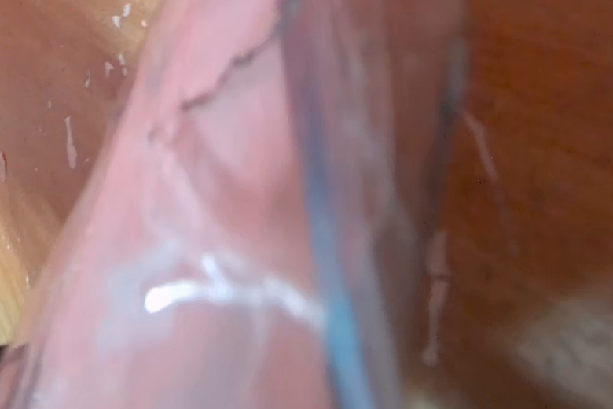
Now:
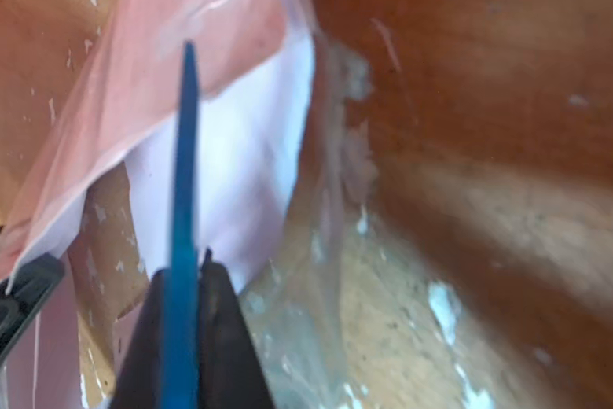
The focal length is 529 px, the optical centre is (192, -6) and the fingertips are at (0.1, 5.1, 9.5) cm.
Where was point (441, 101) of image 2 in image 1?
[552, 233]
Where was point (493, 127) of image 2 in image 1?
out of view
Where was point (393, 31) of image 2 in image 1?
[488, 129]
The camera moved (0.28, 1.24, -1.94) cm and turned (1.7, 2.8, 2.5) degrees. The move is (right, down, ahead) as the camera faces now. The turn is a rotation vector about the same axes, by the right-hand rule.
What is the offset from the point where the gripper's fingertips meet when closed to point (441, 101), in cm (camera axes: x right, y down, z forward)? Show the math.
Match in image 1: (552, 233)
Lens distortion: small
Corrected for the turn = (552, 233) rotated by (-1.7, -2.8, -2.5) degrees = (530, 229)
Shift in y = 229 - 101 = 128 px
Pixels from centre = 229 - (-6) = 235 px
Depth = (focal length · move down - pixels from centre · move ahead) / shift = (529 · 1.24 - 235 · (-1.94)) / 128 = (655.96 - (-455.9)) / 128 = 1111.86 / 128 = 8.7 cm
Right of the camera ≈ 4.1 cm
Down from the camera ≈ 1.6 cm
Offset = (right, down, depth) - fingertips = (4.1, 1.6, 8.7) - (0.1, 5.1, 9.5) = (4.0, -3.5, -0.8) cm
Between the fingers? no
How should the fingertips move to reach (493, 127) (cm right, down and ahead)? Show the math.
Match in image 1: out of view, so can't triangulate
Depth ≈ 8.4 cm
Right of the camera = (x - centre x) · depth / focal length = (493 - 192) · 8.4 / 529 = 4.8 cm
Down from the camera = (y - centre y) · depth / focal length = (127 - (-6)) · 8.4 / 529 = 2.1 cm
Offset = (right, down, depth) - fingertips = (4.8, 2.1, 8.4) - (0.1, 5.1, 9.5) = (4.7, -3.0, -1.1) cm
Between the fingers? no
